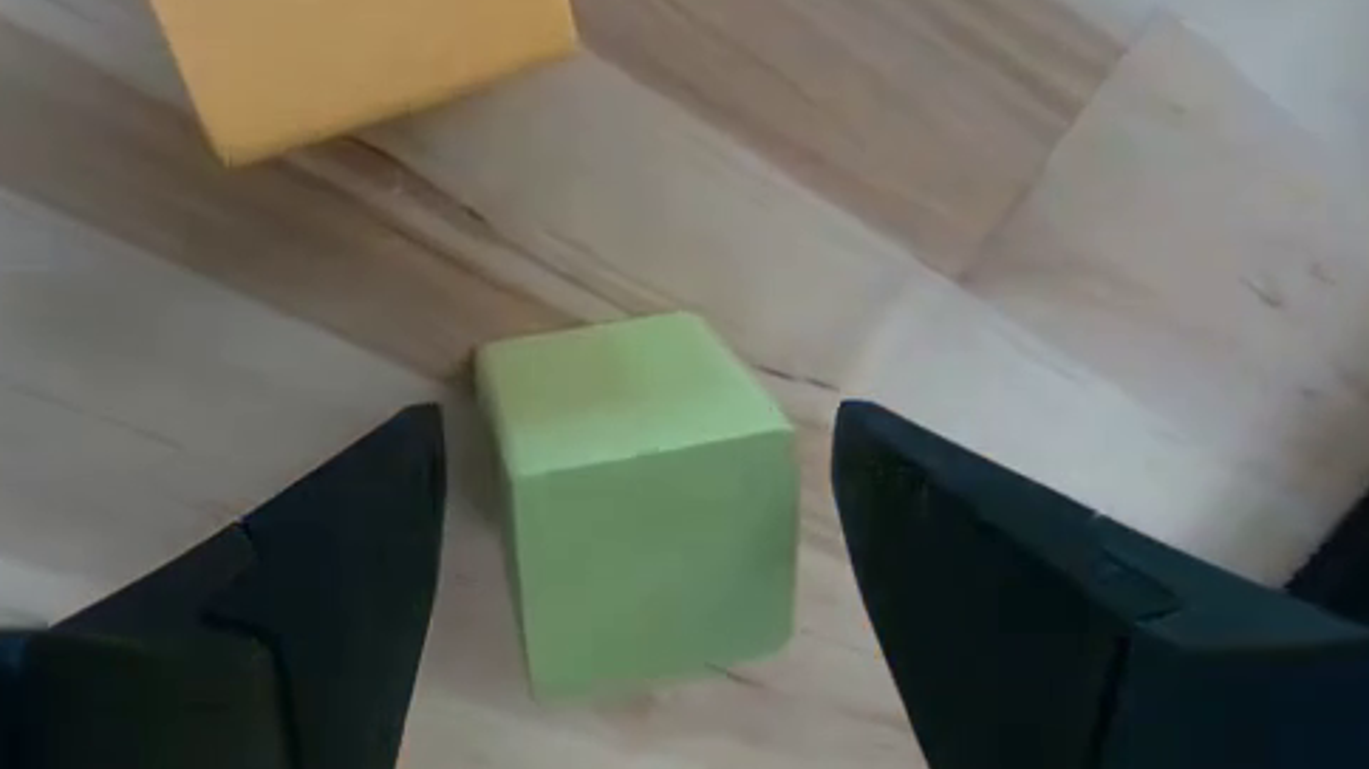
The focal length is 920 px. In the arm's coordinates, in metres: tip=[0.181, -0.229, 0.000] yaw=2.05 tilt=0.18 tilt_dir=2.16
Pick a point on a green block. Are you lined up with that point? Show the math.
Green block: pixel (637, 493)
Where the gripper would land: (654, 442)
Error right in the picture ≈ -0.007 m
Error up in the picture ≈ 0.005 m, after correcting for the viewing angle (in raw pixels, the point is below the landing spot)
Picture right, in the arm's axes = (cos(yaw), sin(yaw)) = (cos(2.05), sin(2.05)) = (-0.461, 0.887)
Picture up, in the arm's axes = (-sin(yaw), cos(yaw)) = (-0.887, -0.461)
Move = error right · picture right + error up · picture up = -0.007 · (-0.461, 0.887) + 0.005 · (-0.887, -0.461) = (-0.001, -0.009) m
Target = tip + move = (0.181, -0.229) + (-0.001, -0.009) = (0.180, -0.238) m
Distance to move = √((-0.001)² + (-0.009)²) = 0.009 m
Lined up (within 0.02 m)? 0.009 < 0.02, so yes
